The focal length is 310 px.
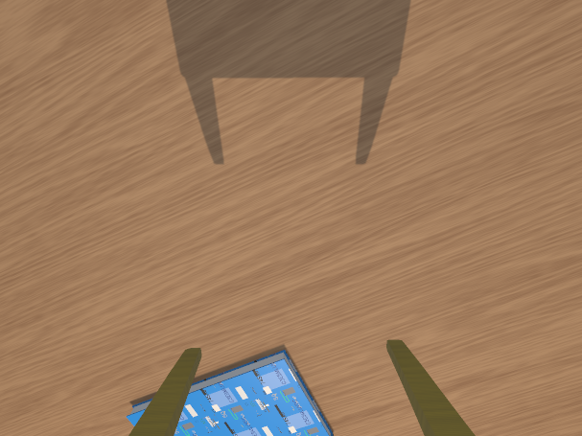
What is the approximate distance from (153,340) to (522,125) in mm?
348

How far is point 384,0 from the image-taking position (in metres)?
0.199

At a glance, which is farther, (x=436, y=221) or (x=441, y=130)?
(x=436, y=221)

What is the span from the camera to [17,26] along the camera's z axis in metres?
0.210

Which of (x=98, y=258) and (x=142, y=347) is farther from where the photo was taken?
(x=142, y=347)

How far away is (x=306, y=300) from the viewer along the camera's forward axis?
26.9cm

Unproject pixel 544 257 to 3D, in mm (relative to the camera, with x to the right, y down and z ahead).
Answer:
(206, 32, 251)

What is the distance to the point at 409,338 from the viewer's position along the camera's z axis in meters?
0.278

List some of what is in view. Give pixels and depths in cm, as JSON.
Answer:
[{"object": "book", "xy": [249, 412], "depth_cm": 29.4}]

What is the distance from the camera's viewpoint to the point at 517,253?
250mm

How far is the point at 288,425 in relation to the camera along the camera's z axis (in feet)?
0.979

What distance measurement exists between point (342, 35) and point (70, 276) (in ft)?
0.943

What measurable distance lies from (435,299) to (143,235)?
251 mm

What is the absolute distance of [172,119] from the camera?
8.87 inches

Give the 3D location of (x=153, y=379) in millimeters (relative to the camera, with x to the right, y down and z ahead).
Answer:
(-133, 157, 300)

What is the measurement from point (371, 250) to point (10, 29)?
0.299 meters

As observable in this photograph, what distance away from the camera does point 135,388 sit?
0.998 feet
